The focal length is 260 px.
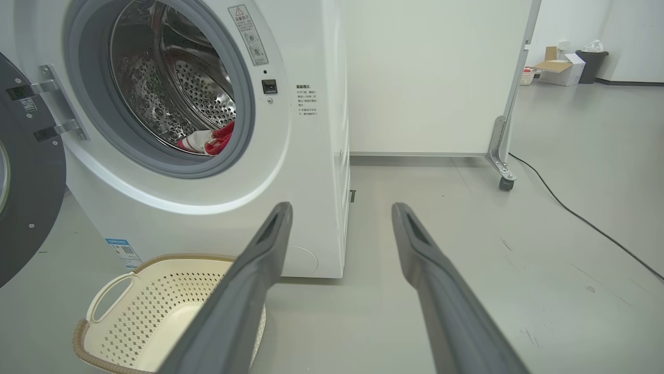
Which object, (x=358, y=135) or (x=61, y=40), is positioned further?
(x=358, y=135)

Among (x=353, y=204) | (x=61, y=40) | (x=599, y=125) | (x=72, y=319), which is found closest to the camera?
(x=61, y=40)

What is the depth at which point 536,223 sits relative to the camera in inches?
28.12

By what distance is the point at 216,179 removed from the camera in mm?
469

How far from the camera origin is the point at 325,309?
545mm

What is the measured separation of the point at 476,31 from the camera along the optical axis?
75.2 cm

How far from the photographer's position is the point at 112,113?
0.455m

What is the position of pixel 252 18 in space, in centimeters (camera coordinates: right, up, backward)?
(-10.3, 24.6, -32.2)

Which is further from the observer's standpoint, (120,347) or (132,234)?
(132,234)

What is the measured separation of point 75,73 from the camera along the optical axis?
1.253 ft

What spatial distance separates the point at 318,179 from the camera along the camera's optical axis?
43.3 cm

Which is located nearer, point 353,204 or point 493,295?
point 493,295

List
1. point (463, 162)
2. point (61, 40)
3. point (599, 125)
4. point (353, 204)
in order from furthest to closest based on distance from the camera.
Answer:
point (599, 125) → point (463, 162) → point (353, 204) → point (61, 40)

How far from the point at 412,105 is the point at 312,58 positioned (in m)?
0.656

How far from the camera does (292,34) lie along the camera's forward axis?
318 mm

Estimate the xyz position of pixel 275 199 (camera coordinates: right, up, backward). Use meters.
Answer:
(-0.103, 0.014, -0.461)

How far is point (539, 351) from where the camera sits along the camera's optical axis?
0.438m

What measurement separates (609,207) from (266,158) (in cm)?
102.3

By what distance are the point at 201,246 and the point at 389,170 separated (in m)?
0.767

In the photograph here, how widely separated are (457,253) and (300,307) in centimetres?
42.1

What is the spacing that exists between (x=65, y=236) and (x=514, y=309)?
131.1 centimetres

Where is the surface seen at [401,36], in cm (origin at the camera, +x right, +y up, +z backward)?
(21.9, 53.7, -78.1)

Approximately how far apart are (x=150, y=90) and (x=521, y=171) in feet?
4.188
